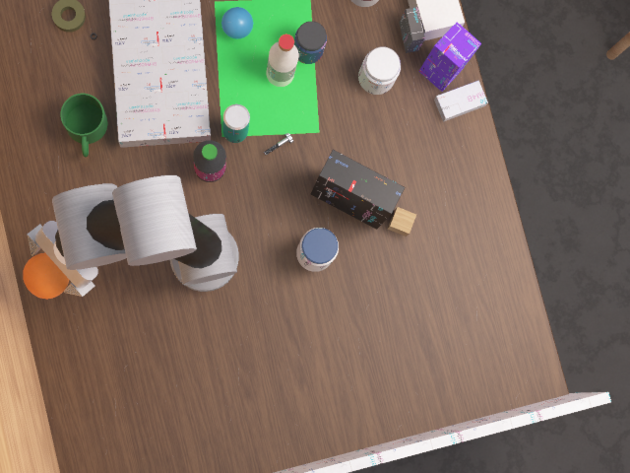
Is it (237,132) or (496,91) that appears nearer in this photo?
(237,132)

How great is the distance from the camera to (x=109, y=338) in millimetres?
2522

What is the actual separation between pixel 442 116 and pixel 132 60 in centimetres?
66.4

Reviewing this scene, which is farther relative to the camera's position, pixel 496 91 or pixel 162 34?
pixel 496 91

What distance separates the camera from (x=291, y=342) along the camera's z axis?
8.368 feet

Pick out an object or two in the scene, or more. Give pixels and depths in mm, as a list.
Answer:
- jar [317, 249]: 2449 mm

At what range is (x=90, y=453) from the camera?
248.8 cm

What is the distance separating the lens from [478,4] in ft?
10.920

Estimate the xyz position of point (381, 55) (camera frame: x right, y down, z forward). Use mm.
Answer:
(137, -371, 2533)

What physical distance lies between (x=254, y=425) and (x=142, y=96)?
2.341 feet

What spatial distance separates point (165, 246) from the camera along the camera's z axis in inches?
73.48

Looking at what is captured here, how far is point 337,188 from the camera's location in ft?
7.910

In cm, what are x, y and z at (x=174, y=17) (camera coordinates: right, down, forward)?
(-29.2, -45.6, 256.3)

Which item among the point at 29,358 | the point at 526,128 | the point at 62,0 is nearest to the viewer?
the point at 29,358

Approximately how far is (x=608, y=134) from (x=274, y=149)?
113.8cm

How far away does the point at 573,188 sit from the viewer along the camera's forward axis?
10.764 feet

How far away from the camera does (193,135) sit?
8.310 feet

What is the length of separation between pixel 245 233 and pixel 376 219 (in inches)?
11.07
